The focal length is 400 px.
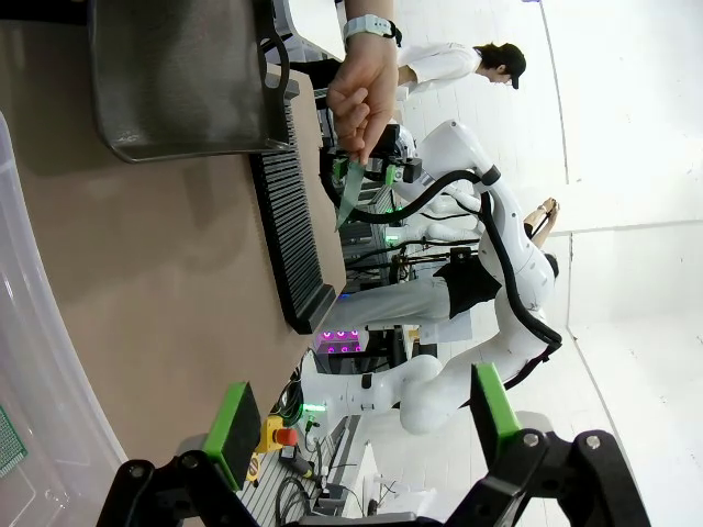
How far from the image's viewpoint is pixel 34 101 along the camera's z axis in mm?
244

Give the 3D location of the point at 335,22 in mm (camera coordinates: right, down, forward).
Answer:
(-60, -930, 1303)

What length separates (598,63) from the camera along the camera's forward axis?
3.307 m

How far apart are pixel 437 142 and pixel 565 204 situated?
3997mm

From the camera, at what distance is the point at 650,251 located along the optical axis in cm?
388.0

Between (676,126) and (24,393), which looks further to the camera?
(676,126)

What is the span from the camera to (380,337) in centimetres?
319.6

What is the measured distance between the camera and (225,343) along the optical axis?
53.5cm

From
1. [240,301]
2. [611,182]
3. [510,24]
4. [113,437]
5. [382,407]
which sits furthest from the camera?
[611,182]

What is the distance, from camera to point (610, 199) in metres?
3.817

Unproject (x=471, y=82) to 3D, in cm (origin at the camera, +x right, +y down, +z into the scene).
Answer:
(126.1, -195.2, 373.4)

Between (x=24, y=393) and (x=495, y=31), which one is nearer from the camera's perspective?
(x=24, y=393)

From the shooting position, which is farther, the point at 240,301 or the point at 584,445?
the point at 240,301

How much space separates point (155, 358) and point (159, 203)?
17.7 centimetres

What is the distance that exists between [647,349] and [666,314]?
911 millimetres

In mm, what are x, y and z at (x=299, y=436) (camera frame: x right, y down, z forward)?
(-136, 438, 976)

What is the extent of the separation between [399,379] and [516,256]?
475mm

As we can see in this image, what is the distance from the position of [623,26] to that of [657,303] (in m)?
3.410

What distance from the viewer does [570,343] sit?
4.155 m

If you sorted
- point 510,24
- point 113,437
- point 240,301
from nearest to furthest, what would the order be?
point 113,437, point 240,301, point 510,24

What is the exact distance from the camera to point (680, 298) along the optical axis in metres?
3.942

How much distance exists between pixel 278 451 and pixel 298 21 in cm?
113.4

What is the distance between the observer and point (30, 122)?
0.243 metres
